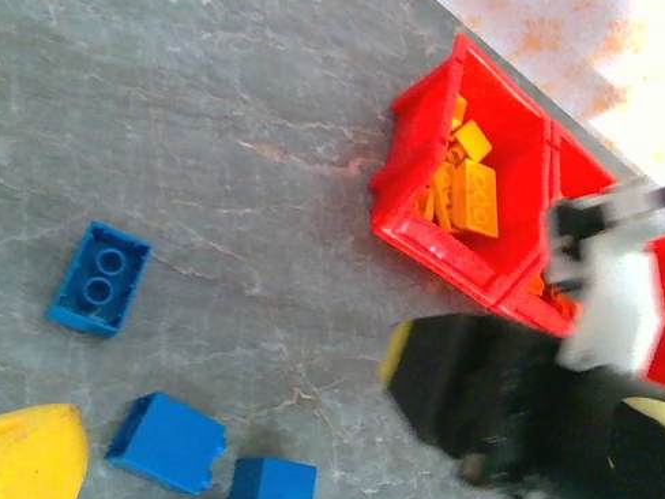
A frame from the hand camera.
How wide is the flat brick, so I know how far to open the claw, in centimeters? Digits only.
3.2
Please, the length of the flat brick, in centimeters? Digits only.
5.1
